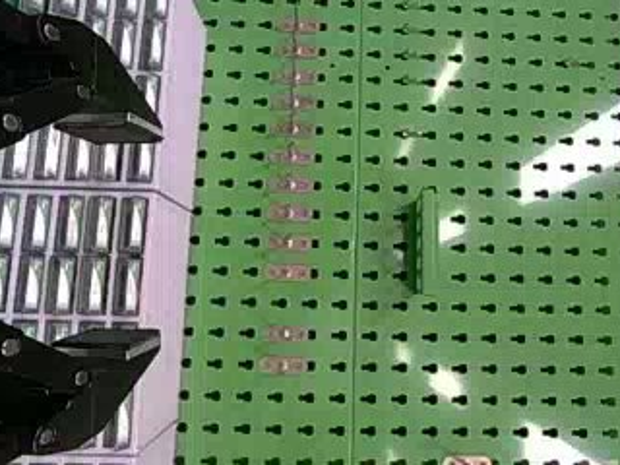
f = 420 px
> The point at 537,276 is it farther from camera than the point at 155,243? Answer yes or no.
Yes.
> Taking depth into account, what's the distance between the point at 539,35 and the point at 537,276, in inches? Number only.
17.6
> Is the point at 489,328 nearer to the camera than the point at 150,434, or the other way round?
point at 150,434
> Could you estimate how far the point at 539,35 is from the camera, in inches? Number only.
29.3
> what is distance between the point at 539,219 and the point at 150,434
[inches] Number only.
27.0
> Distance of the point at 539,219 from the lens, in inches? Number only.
27.4
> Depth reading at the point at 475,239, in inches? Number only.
27.3
